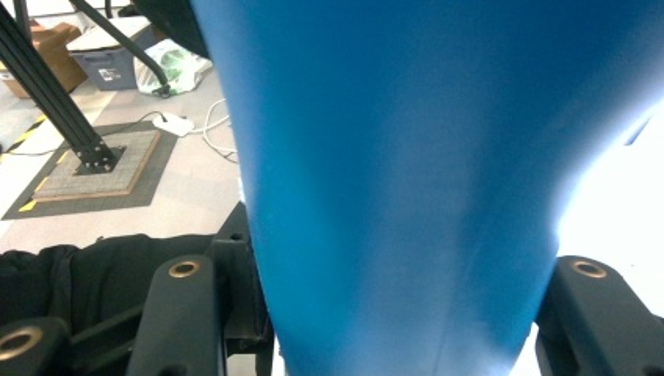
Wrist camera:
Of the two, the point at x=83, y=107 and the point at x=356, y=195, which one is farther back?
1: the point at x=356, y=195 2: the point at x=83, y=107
2
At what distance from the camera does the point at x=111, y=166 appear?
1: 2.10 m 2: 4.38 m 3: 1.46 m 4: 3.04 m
3
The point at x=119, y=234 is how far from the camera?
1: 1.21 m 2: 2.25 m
1
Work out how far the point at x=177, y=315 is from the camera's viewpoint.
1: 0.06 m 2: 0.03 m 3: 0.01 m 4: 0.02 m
1
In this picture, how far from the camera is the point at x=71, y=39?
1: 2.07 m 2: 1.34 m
1
